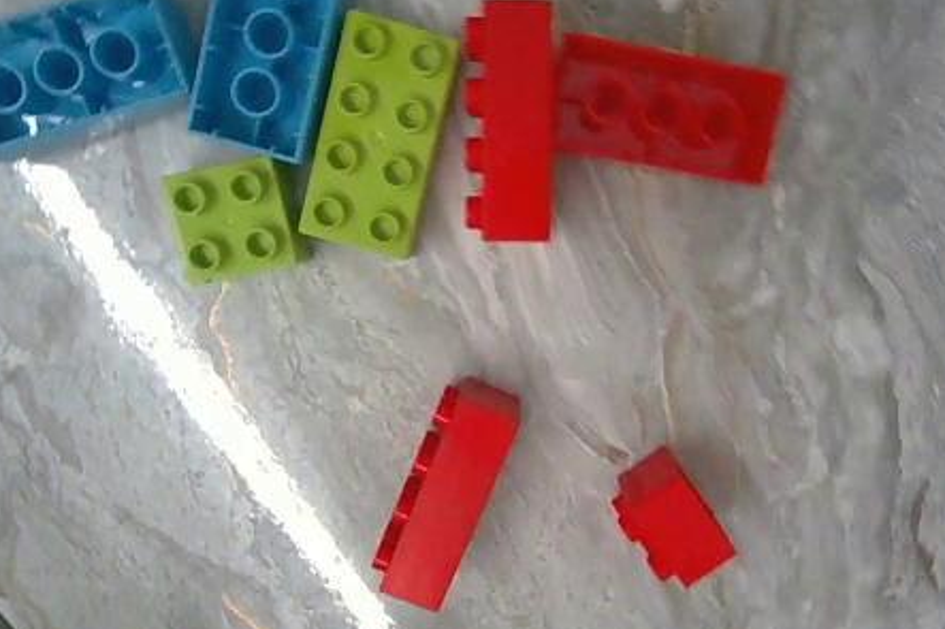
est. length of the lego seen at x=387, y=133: 6.3 centimetres
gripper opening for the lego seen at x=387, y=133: 3.2 centimetres
